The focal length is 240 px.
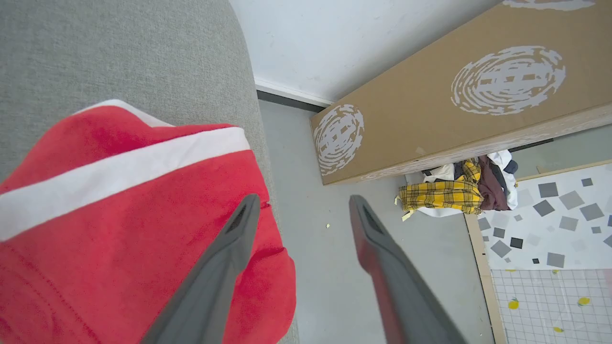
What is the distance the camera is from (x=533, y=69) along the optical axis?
39.3cm

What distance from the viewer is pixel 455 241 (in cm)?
125.0

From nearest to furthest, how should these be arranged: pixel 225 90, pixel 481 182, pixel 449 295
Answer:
1. pixel 225 90
2. pixel 481 182
3. pixel 449 295

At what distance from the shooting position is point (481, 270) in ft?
4.50

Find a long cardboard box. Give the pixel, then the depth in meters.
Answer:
(454, 91), 0.498 meters

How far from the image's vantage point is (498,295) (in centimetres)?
133.8

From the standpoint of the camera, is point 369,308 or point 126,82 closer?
point 126,82

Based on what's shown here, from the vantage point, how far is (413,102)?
1.847ft

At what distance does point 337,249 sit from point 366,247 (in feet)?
2.25

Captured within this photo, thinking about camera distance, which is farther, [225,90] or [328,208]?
[328,208]

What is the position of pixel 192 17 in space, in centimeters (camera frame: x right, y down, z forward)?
(-11.5, -15.8, 23.6)

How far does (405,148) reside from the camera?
58.2 centimetres

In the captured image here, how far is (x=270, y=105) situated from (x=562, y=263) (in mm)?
1650

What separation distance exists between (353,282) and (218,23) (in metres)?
0.75

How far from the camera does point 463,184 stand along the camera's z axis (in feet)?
2.86

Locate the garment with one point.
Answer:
(120, 224)

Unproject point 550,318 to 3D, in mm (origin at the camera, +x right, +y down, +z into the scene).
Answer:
(1323, 795, 1178)

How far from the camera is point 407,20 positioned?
50.5 centimetres

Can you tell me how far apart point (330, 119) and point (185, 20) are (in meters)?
0.53
